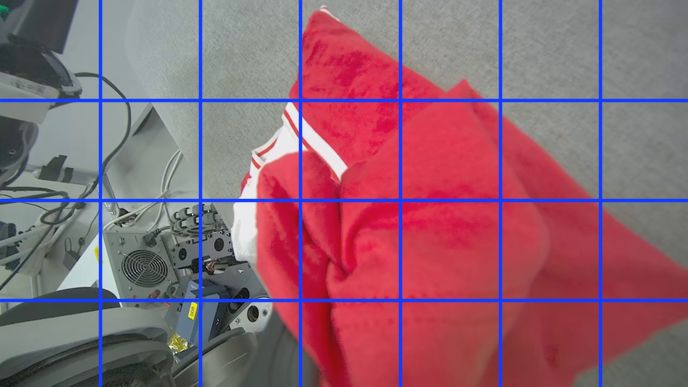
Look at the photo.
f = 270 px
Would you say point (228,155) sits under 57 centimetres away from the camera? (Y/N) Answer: Y
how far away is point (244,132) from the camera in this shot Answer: 23.3 centimetres
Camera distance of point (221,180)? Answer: 24.4 centimetres
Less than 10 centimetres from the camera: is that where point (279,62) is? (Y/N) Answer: N
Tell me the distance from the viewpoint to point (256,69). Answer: 23.5 centimetres
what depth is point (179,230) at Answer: 57.1 centimetres
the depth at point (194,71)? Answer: 28.1 centimetres
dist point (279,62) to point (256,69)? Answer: 2.6 centimetres
